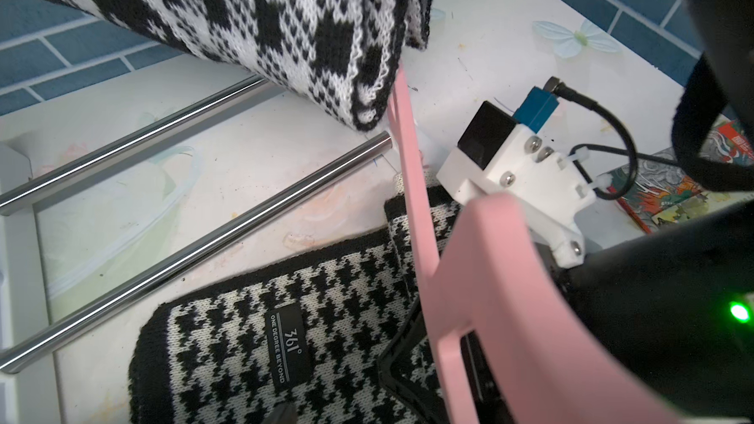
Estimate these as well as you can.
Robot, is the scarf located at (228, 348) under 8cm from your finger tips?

nope

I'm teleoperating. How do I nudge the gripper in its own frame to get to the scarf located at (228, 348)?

left by 13.1cm / down by 8.1cm / forward by 9.9cm

